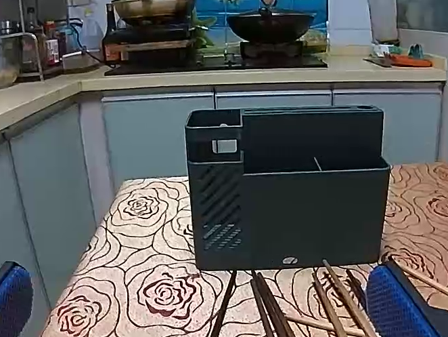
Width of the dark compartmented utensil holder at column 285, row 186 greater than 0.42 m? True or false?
False.

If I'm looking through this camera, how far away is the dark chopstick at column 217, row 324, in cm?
36.0 cm.

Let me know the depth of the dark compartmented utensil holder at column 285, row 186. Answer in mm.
409 mm.

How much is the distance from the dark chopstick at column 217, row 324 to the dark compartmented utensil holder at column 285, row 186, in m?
0.149 m.

